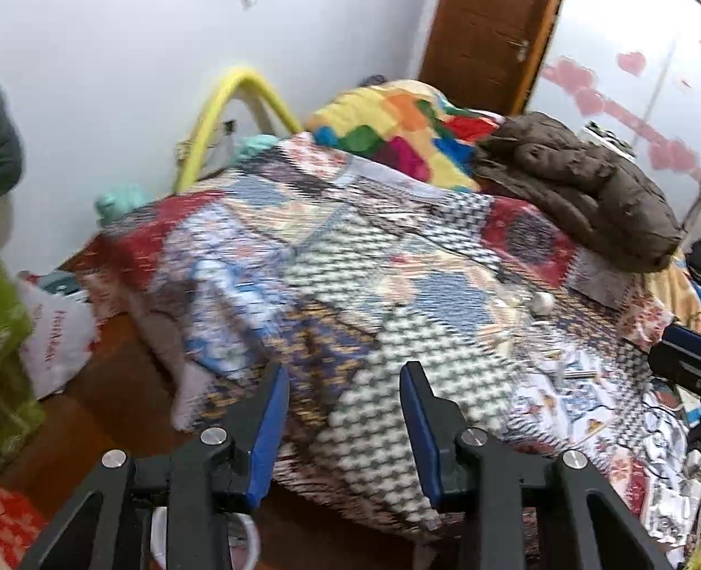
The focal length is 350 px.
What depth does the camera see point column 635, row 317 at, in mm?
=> 528 mm.
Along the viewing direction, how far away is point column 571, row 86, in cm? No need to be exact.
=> 155 cm.
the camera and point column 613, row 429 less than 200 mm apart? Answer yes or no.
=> No.
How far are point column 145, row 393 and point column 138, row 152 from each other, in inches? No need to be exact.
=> 31 in.
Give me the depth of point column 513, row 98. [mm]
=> 2223 mm.
